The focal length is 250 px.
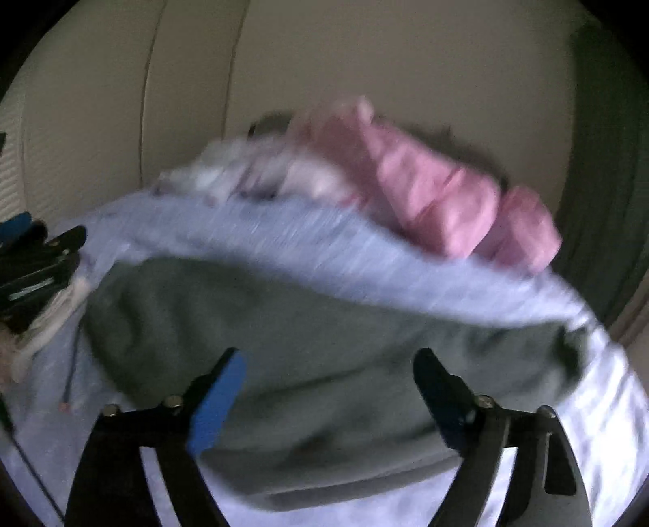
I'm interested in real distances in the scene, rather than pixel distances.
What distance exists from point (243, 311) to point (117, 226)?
53.0cm

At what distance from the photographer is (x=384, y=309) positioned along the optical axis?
1.007 ft

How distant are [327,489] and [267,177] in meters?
0.636

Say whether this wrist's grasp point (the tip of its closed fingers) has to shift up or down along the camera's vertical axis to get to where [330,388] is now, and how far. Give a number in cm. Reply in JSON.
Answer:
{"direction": "down", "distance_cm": 5.4}

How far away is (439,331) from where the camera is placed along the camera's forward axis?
300 mm

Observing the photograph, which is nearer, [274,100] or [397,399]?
[397,399]

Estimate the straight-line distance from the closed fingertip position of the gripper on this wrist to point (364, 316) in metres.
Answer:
0.167

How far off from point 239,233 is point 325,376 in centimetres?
34.0

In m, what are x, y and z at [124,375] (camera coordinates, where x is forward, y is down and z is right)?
(0.156, 0.085, -0.180)

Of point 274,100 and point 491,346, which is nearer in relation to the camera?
point 491,346

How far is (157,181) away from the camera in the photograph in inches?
29.91

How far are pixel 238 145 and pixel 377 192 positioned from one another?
22.31 inches

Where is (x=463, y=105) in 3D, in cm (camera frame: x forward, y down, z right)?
(130.7, -126.9, 98.7)

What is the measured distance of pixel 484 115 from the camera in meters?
1.286

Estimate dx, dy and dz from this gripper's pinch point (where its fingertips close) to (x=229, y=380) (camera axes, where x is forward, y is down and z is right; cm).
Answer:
(-3.8, 0.4, -4.1)

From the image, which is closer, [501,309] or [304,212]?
[501,309]

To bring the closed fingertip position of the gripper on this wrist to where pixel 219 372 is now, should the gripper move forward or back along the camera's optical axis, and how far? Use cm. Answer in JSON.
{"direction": "back", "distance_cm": 4.3}

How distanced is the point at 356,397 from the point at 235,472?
0.384ft

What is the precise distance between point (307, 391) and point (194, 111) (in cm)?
207.9

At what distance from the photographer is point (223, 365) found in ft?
0.297

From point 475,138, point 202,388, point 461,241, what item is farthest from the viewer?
point 475,138

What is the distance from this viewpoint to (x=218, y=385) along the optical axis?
0.266 feet

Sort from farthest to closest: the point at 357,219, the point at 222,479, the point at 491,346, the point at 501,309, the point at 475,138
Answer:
the point at 475,138 > the point at 357,219 > the point at 501,309 > the point at 491,346 > the point at 222,479

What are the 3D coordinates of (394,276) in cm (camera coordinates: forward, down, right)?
(39.1, -0.5, 10.7)

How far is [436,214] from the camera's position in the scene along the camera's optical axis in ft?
1.689

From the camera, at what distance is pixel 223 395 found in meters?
0.084

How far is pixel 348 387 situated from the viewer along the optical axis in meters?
0.200
